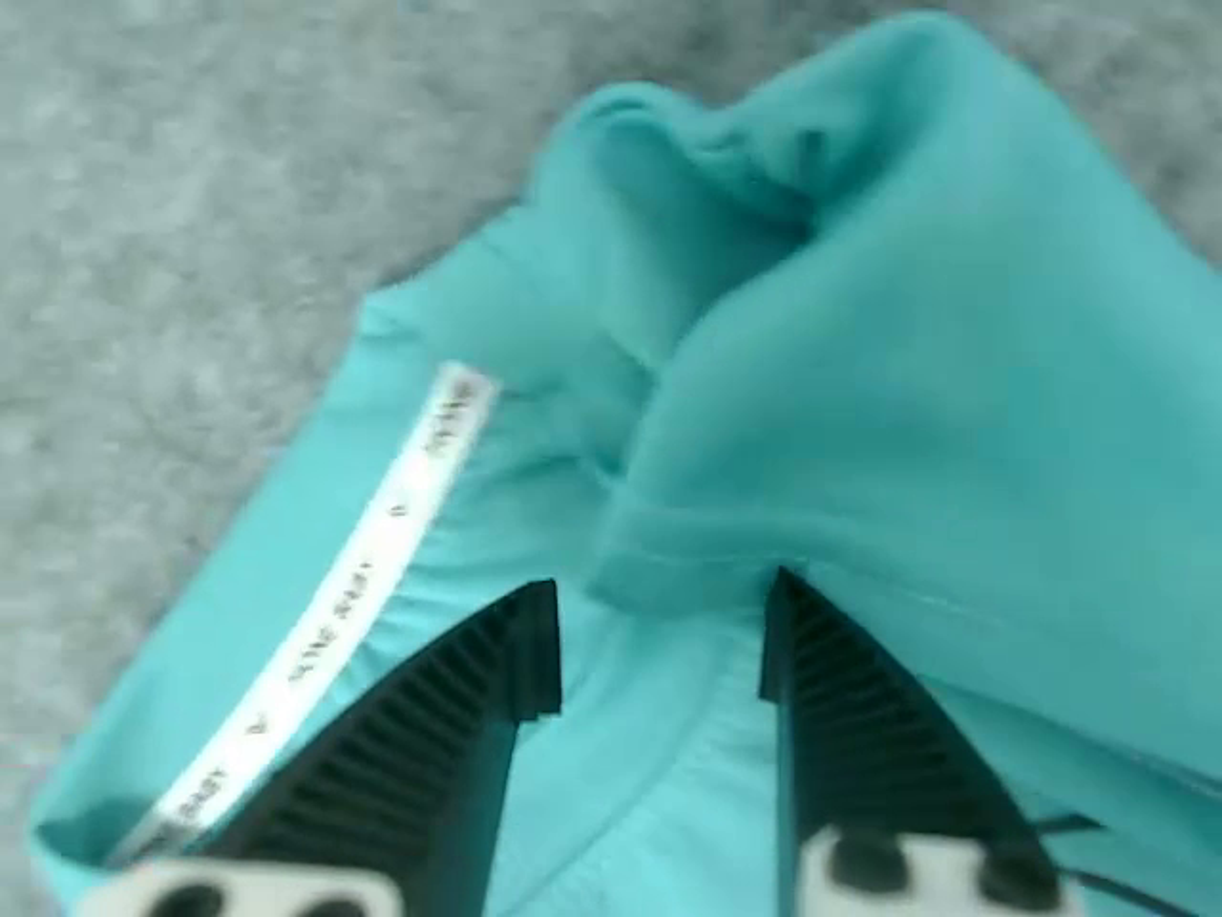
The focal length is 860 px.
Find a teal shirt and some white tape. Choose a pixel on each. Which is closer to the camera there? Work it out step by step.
Teal shirt: at (917, 344), depth ≈ 11.4 cm
White tape: at (363, 574), depth ≈ 14.6 cm
Depths: 11.4 < 14.6
Closer to the camera: teal shirt
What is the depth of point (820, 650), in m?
0.110
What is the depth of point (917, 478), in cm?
12.0
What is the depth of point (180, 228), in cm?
14.5
